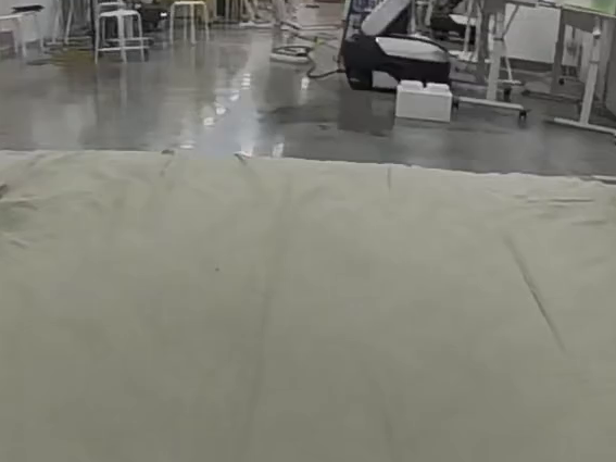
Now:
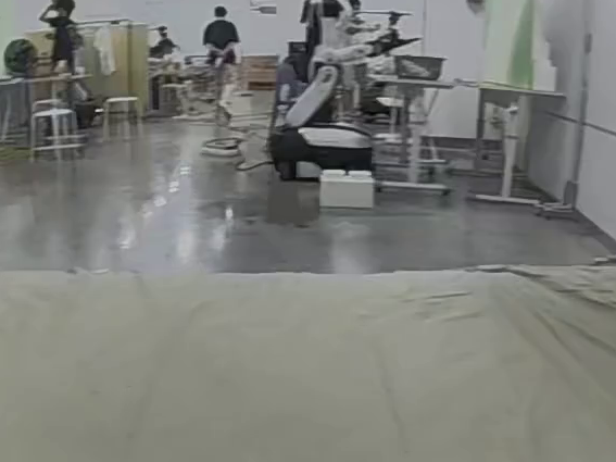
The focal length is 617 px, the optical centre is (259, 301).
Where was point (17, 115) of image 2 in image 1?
[80, 17]
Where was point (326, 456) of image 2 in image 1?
[481, 349]
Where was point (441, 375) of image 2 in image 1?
[582, 277]
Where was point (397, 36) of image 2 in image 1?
out of view
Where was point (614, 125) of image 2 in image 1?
out of view
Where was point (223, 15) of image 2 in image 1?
out of view
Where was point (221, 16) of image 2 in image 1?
out of view
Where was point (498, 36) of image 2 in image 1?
out of view
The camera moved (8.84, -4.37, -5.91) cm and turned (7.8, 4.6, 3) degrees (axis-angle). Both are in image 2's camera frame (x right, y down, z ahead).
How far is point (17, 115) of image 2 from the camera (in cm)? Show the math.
Same point in image 1: (80, 17)
Lens distortion: too large to triangulate
Depth by eye ≈ 594.5 cm
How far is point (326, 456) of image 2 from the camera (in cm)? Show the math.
Same point in image 1: (481, 349)
Lens distortion: too large to triangulate
Depth by eye ≈ 55.9 cm
